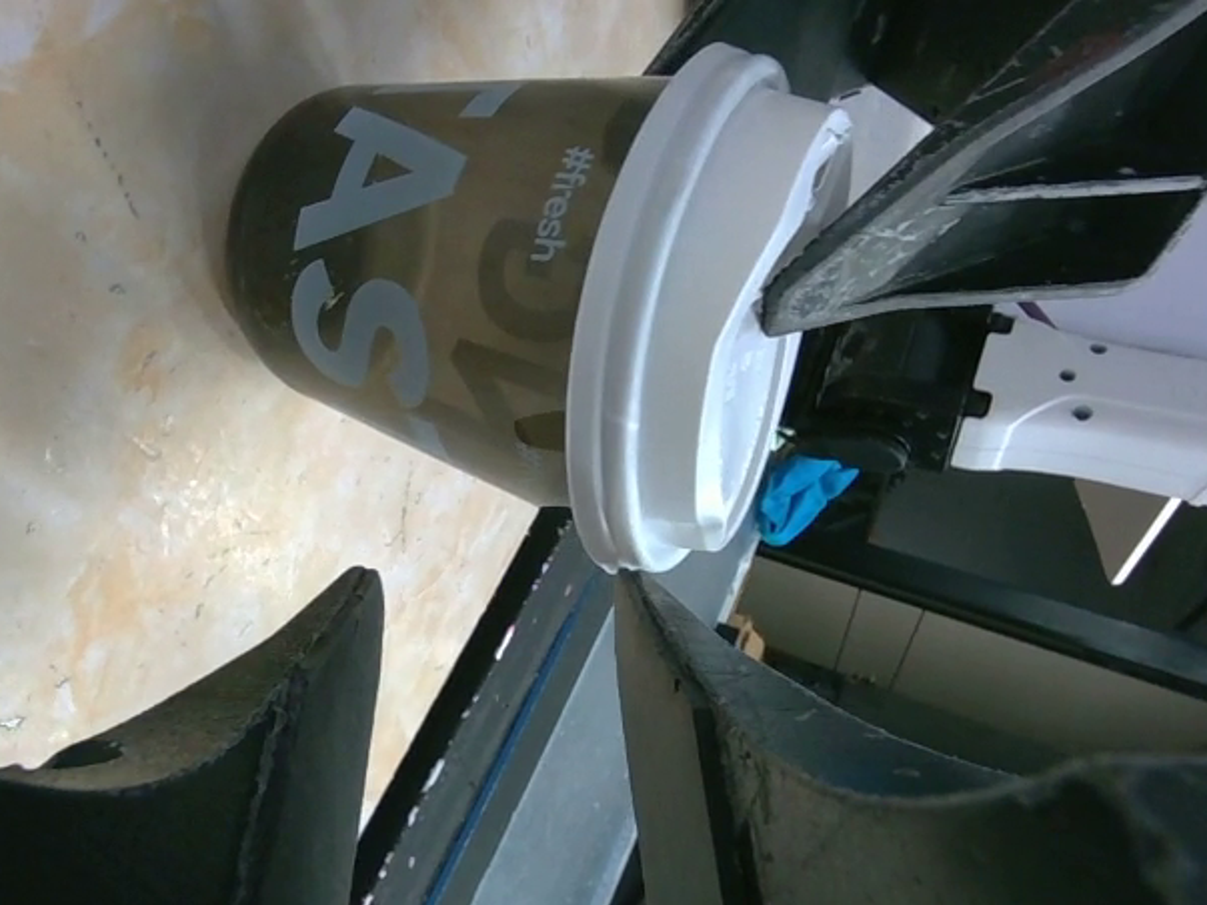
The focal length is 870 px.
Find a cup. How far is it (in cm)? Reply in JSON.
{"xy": [435, 263], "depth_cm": 14.0}
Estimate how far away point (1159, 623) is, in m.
3.926
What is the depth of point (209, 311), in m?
0.176
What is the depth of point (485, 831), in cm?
42.3
